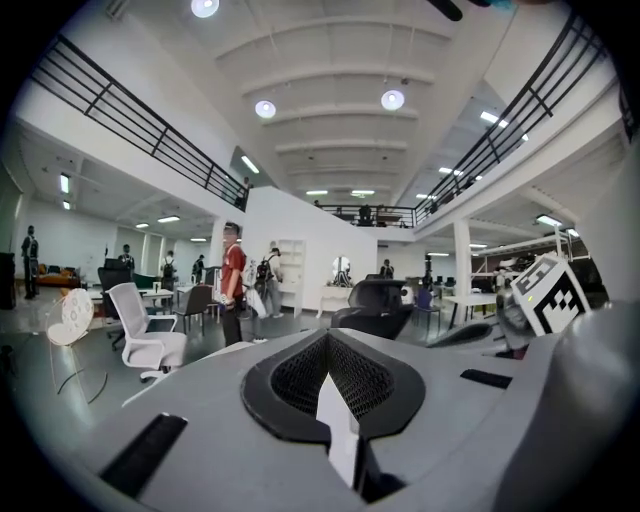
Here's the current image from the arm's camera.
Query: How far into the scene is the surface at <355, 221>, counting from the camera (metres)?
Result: The camera sees the surface at <355, 221> at a depth of 5.546m.
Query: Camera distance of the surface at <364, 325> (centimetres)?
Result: The z-distance from the camera to the surface at <364, 325> is 74.5cm.
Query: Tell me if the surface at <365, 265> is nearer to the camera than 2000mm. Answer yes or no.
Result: no
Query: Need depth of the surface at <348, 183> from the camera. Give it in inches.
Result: Measured from the camera, the surface at <348, 183> is 286.9in away.
